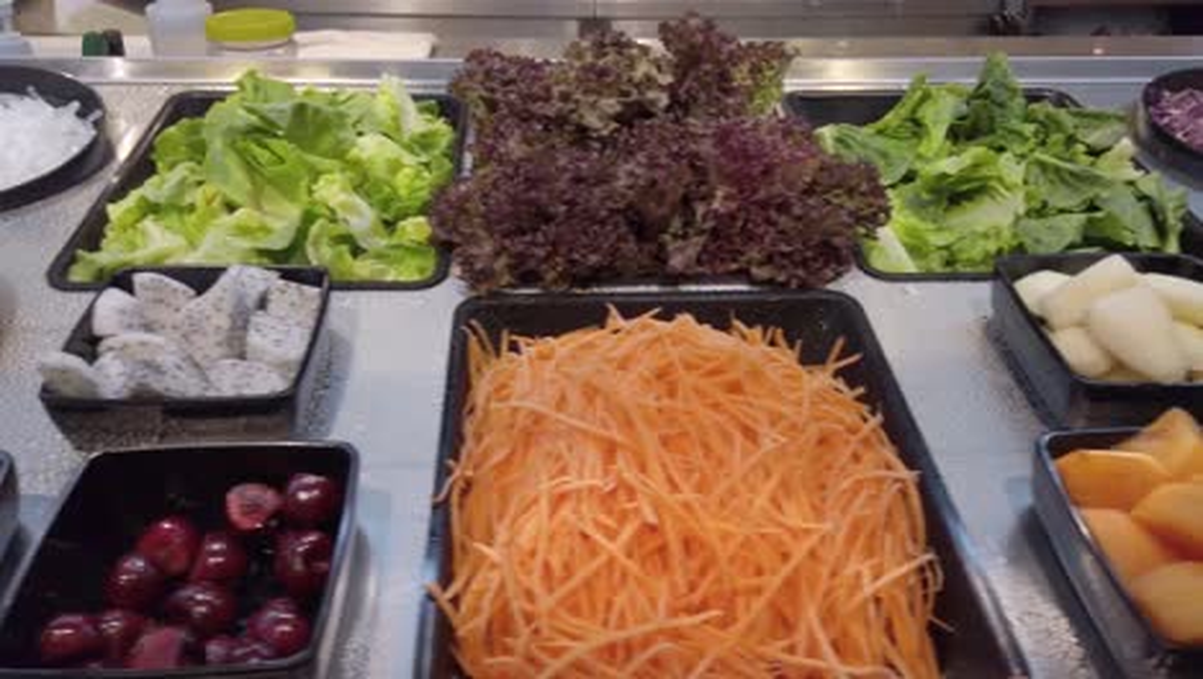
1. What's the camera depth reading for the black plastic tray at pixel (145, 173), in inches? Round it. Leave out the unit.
58
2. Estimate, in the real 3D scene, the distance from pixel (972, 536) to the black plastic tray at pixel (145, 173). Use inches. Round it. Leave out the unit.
30
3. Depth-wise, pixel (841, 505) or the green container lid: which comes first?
pixel (841, 505)
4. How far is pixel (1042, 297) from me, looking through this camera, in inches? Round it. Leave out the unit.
48
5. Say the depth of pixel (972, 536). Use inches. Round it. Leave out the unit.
44
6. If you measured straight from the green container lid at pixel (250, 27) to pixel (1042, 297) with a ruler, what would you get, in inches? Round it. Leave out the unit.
33
